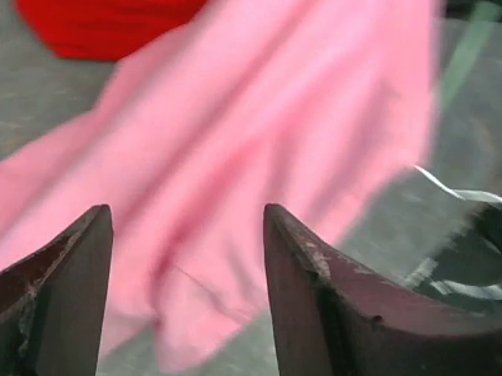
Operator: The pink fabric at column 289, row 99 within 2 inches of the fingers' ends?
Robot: No.
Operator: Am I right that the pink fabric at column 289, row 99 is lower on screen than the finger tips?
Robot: No.
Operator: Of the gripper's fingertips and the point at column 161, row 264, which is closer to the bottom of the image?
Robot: The point at column 161, row 264.
